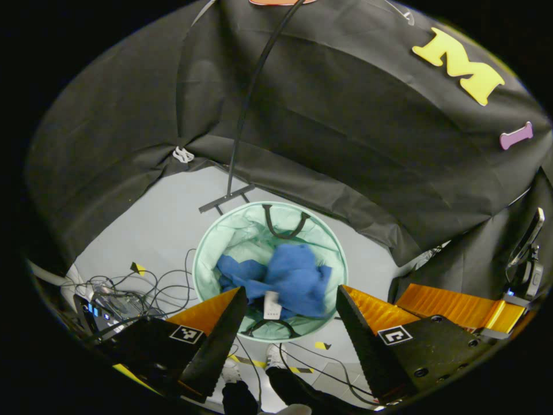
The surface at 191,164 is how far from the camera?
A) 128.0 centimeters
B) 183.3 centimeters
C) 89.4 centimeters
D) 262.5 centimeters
C
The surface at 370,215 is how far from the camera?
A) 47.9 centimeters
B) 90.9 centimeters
B
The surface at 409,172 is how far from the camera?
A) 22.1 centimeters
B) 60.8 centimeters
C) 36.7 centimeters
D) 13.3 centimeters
B
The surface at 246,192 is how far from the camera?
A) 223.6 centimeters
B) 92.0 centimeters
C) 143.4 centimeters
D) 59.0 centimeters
B
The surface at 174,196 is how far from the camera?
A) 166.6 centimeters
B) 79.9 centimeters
B
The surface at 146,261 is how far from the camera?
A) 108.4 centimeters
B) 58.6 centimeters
B
